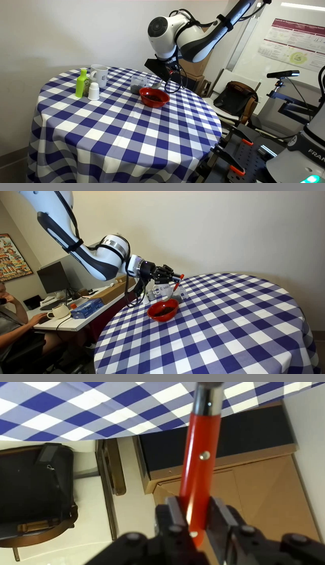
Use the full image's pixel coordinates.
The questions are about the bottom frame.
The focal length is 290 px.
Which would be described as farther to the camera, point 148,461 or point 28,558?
point 28,558

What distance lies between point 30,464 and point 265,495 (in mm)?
858

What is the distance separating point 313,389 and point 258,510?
0.431 metres

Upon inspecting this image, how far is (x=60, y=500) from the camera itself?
3.713 ft

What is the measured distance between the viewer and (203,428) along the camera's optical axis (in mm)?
133

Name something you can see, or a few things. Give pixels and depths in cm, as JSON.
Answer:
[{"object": "handle", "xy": [202, 455], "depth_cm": 13.9}]

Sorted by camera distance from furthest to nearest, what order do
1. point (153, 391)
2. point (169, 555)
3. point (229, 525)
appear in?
1. point (153, 391)
2. point (229, 525)
3. point (169, 555)

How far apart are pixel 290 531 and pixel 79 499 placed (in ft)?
2.878

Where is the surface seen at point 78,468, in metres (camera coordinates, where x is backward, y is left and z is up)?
(-1.336, 0.393, 0.026)

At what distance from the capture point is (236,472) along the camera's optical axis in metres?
1.096

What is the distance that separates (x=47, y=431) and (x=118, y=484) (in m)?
0.499

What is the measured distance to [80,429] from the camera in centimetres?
48.3

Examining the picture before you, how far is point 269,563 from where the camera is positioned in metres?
0.102

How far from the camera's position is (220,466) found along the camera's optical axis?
107.0 cm

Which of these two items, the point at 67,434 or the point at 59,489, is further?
the point at 59,489

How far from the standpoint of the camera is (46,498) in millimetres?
1082

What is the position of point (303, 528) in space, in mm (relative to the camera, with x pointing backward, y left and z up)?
(-1067, -493, -194)

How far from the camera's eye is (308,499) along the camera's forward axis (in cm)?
108.6
